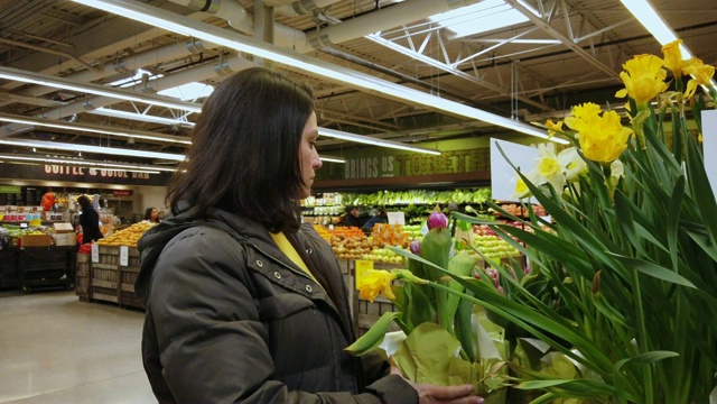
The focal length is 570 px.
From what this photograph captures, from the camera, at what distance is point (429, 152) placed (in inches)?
500

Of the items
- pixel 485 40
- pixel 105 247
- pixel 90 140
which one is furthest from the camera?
pixel 90 140

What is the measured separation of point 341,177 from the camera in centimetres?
1662

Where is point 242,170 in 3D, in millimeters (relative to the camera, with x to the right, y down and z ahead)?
(-221, -61, 1079)

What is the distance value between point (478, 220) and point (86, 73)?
32.0 feet

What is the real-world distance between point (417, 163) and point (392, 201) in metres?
2.31

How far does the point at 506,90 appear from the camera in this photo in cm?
1075

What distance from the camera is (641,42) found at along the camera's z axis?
8.41 m

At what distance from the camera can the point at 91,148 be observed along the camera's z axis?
1039 cm

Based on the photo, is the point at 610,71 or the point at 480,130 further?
the point at 480,130

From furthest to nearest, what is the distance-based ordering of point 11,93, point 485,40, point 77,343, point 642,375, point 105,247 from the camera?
point 11,93
point 105,247
point 485,40
point 77,343
point 642,375

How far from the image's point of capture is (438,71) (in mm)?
9938

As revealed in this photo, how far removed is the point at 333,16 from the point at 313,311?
6762 millimetres

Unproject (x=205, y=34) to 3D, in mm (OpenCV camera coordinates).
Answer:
(-1152, -1262, 4266)

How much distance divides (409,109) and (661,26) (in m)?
9.06

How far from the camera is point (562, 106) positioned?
1177cm

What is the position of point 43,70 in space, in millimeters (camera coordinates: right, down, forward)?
(-5123, -2139, 9195)

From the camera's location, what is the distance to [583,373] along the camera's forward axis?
0.82 metres

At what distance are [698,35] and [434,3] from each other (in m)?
5.04

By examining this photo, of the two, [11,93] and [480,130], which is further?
[480,130]

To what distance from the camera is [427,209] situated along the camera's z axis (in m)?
12.4

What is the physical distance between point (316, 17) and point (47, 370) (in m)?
4.41
